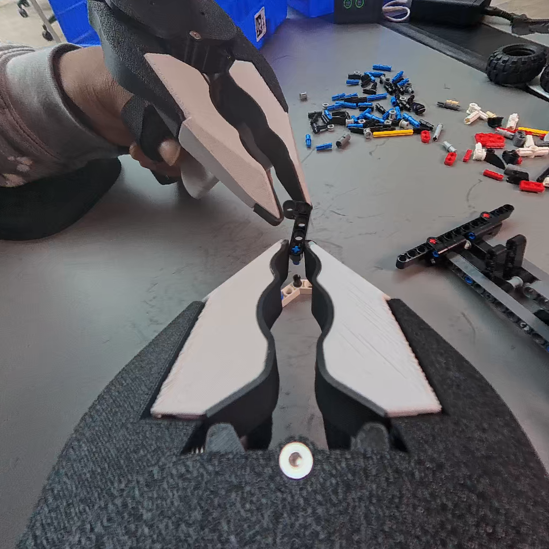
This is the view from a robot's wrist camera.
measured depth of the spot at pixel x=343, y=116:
306 mm
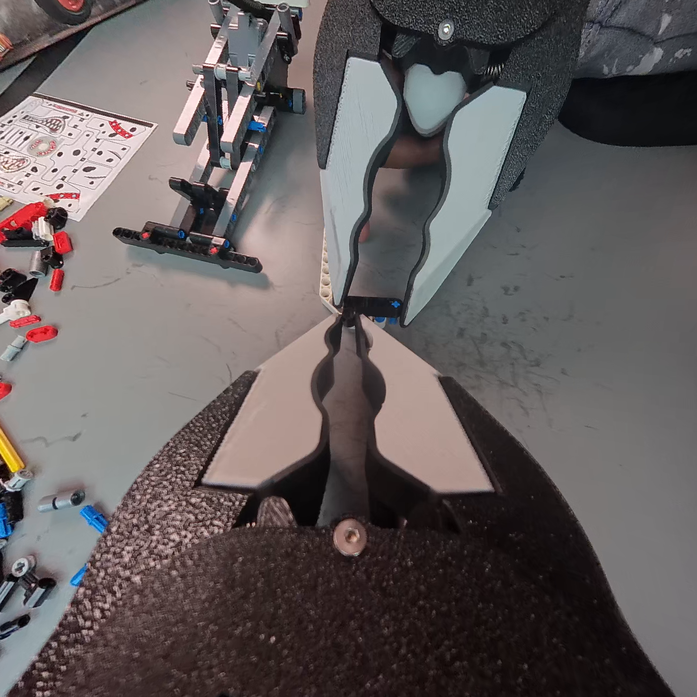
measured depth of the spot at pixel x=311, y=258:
193 mm
